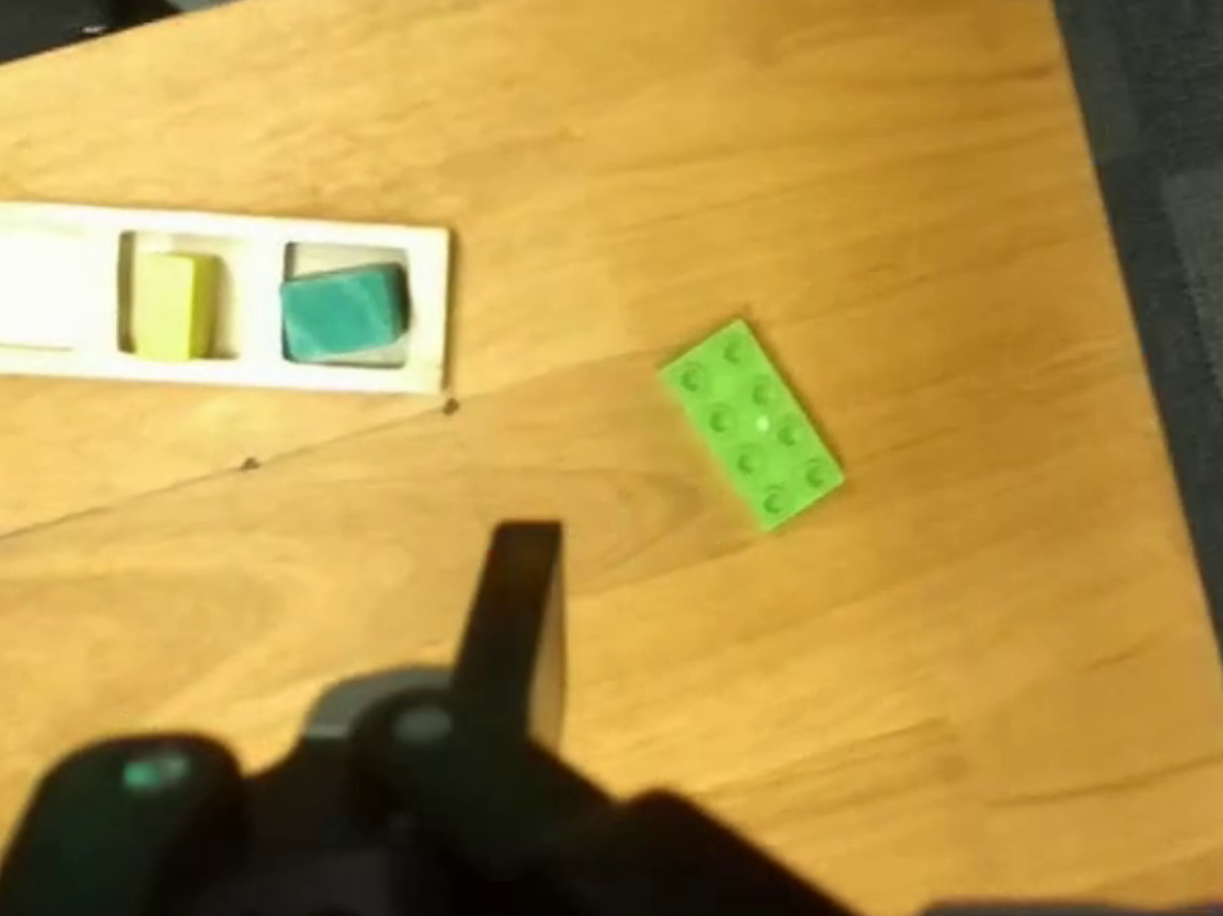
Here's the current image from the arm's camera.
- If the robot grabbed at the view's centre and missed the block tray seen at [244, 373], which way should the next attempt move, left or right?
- Left.
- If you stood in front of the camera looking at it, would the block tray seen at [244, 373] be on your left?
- No.
